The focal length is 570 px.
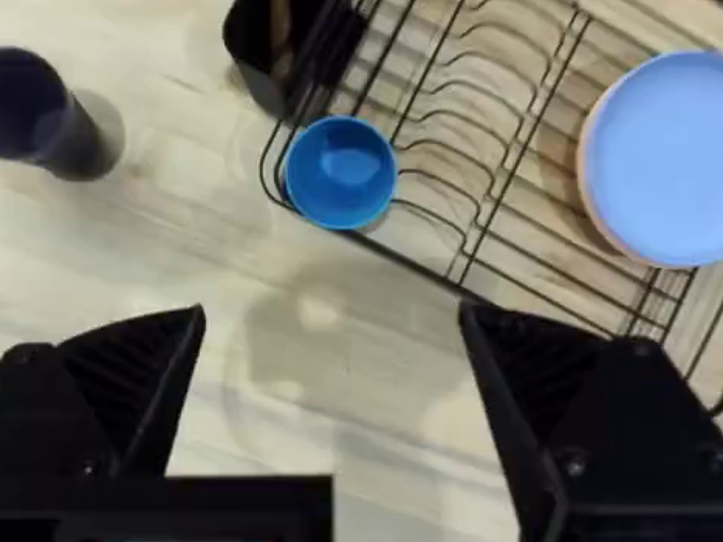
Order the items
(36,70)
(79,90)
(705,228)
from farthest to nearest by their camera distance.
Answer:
(705,228), (79,90), (36,70)

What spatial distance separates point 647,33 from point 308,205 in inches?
14.57

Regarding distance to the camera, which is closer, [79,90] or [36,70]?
[36,70]

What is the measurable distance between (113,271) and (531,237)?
37.1 centimetres

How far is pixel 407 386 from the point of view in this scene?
0.510 meters

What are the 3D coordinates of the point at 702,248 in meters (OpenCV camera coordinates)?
(0.288, -0.019, 0.501)

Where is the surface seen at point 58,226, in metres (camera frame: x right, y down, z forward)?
(-0.257, -0.037, 0.463)

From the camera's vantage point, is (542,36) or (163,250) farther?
(542,36)

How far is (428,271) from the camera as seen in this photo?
0.492m

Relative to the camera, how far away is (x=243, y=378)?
0.487 m

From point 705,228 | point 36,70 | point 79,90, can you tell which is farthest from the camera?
point 705,228

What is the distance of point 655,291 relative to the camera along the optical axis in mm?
540

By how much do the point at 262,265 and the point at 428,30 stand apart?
10.09 inches

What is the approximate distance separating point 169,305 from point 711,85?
0.492 m

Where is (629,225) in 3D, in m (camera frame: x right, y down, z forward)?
(0.227, -0.039, 0.498)

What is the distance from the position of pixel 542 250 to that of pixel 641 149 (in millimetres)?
116

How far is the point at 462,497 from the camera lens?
1.695 feet

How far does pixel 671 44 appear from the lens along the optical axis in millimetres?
543

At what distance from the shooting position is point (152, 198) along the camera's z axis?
475mm

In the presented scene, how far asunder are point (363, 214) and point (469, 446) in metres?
0.246

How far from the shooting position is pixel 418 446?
51.1 centimetres

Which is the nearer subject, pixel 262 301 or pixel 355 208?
pixel 355 208

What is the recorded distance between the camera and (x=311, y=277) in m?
0.497
